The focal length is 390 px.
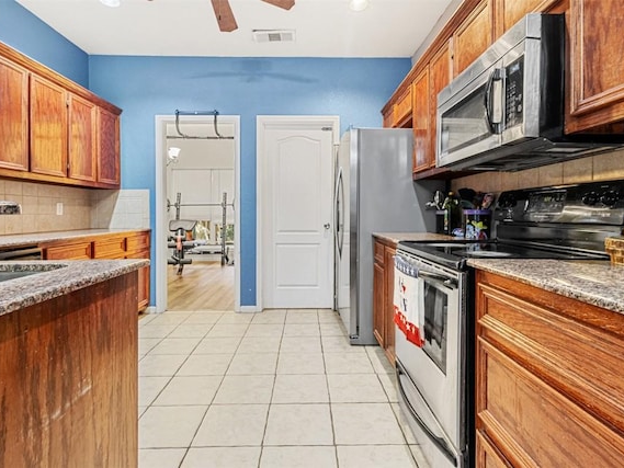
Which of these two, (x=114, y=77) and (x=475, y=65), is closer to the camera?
(x=475, y=65)

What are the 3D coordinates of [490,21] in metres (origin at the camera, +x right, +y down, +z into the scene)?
(0.88, -1.05, 1.94)

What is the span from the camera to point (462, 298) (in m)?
1.39

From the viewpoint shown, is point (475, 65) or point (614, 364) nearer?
point (614, 364)

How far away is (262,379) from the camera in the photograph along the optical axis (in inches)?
97.9

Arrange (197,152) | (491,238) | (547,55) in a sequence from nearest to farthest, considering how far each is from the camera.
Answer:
(547,55) < (491,238) < (197,152)

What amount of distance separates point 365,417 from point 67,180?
311 cm

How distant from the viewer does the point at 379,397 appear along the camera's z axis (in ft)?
7.39

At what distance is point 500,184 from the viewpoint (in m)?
2.50

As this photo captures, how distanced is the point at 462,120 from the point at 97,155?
3.34 meters

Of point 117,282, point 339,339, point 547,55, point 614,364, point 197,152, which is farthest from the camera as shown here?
point 197,152

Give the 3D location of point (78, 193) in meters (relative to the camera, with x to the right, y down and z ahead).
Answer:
(-2.44, -0.42, 4.00)

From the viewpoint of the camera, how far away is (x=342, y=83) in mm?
4223

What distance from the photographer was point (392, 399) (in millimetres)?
2225

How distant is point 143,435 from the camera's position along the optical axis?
1.87 m

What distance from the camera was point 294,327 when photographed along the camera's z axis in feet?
11.9

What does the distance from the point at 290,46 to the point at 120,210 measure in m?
2.51

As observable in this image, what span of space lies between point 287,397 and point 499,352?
4.60 ft

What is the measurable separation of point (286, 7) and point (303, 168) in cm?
204

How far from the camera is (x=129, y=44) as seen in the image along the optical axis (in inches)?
153

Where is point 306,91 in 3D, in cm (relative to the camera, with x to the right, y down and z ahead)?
(-6, -155, 421)

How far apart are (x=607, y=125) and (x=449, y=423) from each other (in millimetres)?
1187

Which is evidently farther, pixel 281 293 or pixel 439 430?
pixel 281 293
